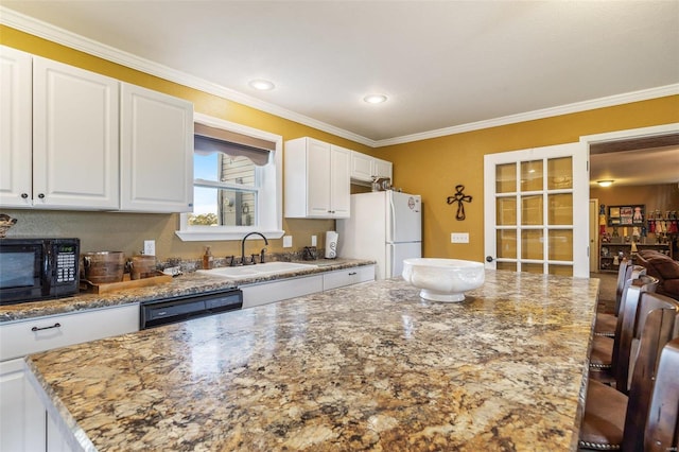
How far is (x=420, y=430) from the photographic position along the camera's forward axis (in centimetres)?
52

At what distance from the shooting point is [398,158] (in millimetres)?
4543

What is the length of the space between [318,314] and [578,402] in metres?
0.80

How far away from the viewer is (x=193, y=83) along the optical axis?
2.73 m

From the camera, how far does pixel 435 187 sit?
4.21m

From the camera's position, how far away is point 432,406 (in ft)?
1.93

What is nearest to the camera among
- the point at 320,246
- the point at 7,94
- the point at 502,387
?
the point at 502,387

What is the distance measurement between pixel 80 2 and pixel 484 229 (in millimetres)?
3810

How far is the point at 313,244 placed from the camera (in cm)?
382

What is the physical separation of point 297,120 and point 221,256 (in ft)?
5.33

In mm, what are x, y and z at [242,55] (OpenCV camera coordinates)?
(-666, -1168, 2361)

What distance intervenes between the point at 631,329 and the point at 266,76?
2663mm

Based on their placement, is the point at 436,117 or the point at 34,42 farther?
the point at 436,117

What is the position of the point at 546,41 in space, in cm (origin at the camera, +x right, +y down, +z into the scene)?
(132, -117, 219)

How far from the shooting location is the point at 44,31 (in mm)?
2023

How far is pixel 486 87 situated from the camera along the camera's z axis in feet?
9.48

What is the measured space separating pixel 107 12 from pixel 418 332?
7.54ft

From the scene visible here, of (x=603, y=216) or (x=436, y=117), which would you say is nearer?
(x=436, y=117)

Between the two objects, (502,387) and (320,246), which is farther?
(320,246)

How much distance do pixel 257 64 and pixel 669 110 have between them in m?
3.39

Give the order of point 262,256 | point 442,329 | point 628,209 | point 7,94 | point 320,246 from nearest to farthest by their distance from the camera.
point 442,329 → point 7,94 → point 262,256 → point 320,246 → point 628,209

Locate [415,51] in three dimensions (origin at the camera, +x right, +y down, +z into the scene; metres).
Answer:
(0.51, -1.17, 2.31)

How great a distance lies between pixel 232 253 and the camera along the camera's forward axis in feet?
10.0
